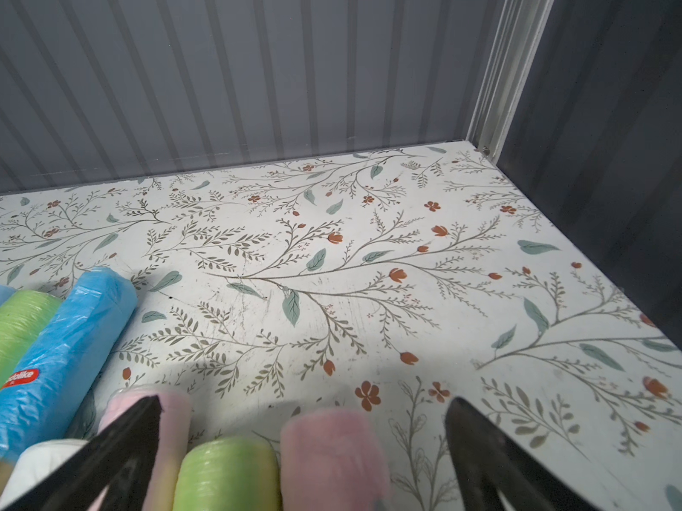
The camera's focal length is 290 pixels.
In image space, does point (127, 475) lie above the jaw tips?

no

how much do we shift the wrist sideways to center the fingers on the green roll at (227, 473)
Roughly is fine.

4 centimeters left

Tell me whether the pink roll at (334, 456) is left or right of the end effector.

right

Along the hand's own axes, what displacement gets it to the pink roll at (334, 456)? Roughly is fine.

1 centimeter right; 5 centimeters down; 1 centimeter forward

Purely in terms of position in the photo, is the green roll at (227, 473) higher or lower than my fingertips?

lower

